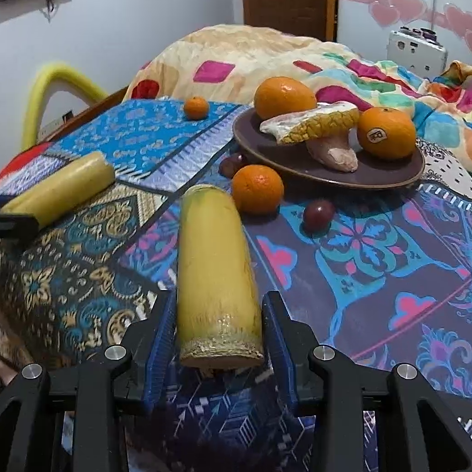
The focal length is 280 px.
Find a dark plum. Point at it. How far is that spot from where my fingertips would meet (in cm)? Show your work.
Where the fingertips would meet: pixel (218, 310), depth: about 12.9 cm
Dark plum: pixel (319, 217), depth: about 17.5 cm
Forward = object depth - fingertip depth = 17.5 - 12.9 = 4.6 cm
Right of the fingertips: about 6.5 cm
Down from the fingertips: about -4.6 cm
Straight-line distance = sqrt(forward^2 + right^2 + down^2) = sqrt(4.6^2 + 6.5^2 + (-4.6)^2) = 9.2 cm
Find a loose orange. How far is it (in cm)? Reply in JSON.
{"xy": [258, 189], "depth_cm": 18.3}
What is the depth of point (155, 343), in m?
0.081
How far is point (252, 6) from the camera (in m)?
2.058
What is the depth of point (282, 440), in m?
0.097
